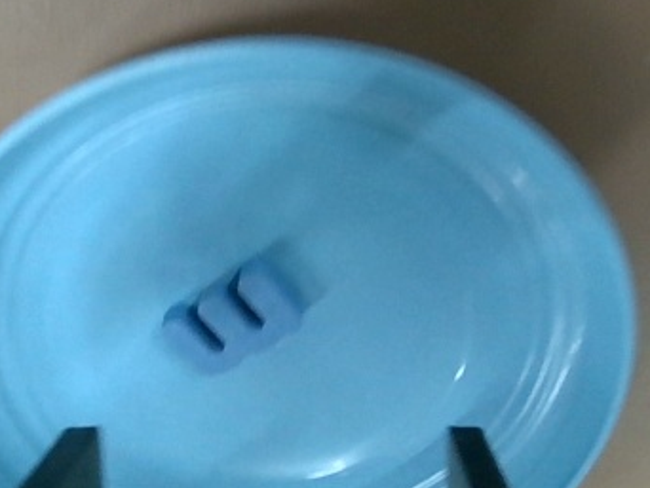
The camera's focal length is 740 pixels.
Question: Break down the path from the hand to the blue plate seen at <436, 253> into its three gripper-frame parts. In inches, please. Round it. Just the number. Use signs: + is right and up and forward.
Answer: [2, 1, 2]

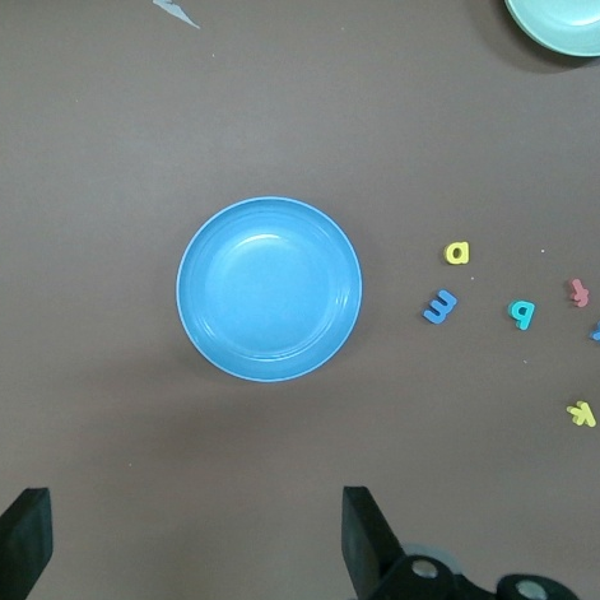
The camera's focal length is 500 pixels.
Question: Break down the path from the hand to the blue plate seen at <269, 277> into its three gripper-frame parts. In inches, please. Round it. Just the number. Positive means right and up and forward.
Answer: [2, 3, 15]

